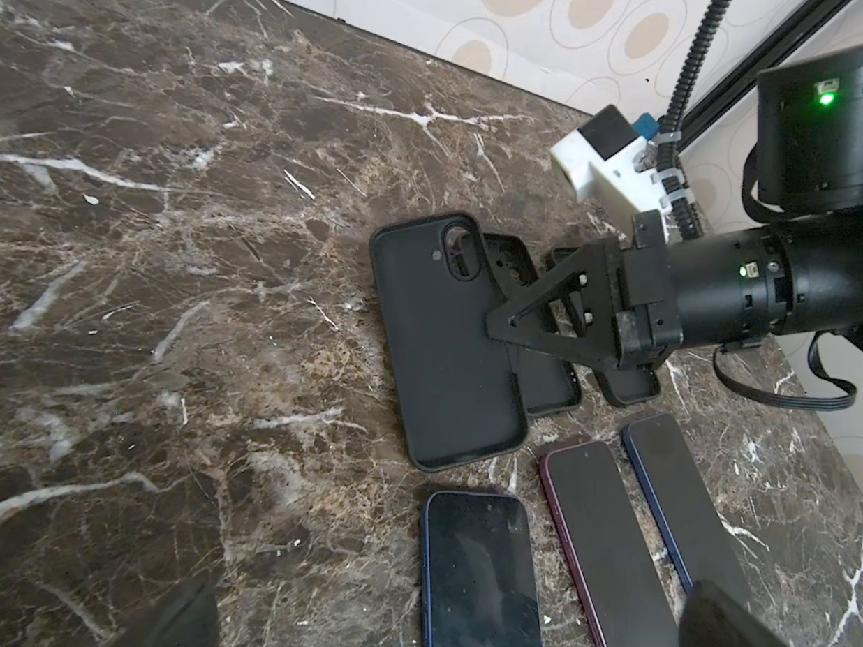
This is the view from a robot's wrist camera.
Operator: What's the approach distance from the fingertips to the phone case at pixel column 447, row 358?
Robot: It's 194 millimetres.
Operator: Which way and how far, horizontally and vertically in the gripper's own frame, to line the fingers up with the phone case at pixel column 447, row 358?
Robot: The gripper should go 3 millimetres right and 51 millimetres down.
